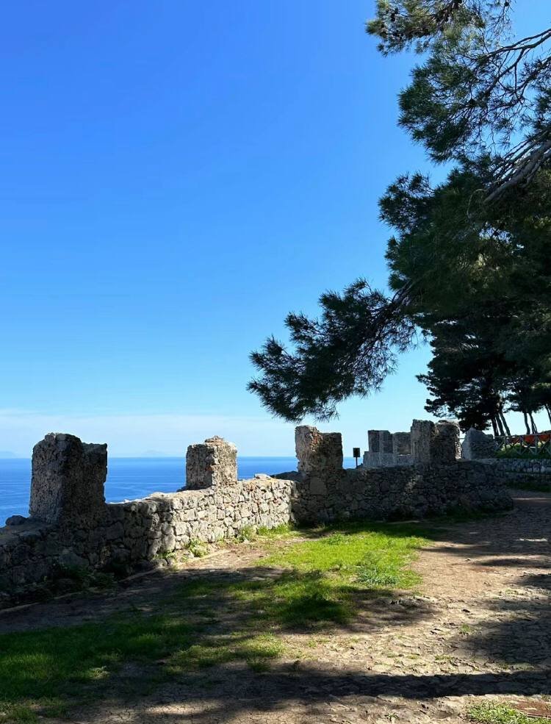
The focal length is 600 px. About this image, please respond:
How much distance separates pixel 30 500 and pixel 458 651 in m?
6.51

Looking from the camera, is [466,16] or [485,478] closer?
[466,16]

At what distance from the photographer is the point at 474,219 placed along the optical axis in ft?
24.6

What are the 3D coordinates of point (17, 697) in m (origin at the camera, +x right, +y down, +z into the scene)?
(-2.02, 2.62, 4.66)

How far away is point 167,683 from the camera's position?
4902 millimetres

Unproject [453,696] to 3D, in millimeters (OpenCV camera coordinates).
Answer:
(1380, 2590, 4625)

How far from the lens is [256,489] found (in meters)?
12.5

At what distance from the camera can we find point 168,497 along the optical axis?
1030 centimetres

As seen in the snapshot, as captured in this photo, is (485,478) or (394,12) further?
(485,478)

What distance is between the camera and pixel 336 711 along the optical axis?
439cm

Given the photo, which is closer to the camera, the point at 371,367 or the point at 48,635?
the point at 48,635

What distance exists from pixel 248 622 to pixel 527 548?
667 cm

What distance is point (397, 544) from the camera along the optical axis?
11125mm

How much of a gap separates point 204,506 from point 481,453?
60.5ft

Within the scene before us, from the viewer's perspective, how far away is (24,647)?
5.78 m

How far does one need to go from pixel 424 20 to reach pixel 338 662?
7.98m

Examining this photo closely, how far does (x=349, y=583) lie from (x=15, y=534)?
4523mm

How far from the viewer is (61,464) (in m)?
8.64

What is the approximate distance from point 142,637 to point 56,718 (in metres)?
1.67

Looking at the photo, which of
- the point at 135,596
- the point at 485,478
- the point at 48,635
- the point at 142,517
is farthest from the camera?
the point at 485,478

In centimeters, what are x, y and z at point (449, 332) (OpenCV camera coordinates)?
(776, -131, 2666)

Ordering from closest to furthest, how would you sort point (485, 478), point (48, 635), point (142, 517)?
1. point (48, 635)
2. point (142, 517)
3. point (485, 478)

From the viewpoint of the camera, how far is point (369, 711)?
4371 millimetres
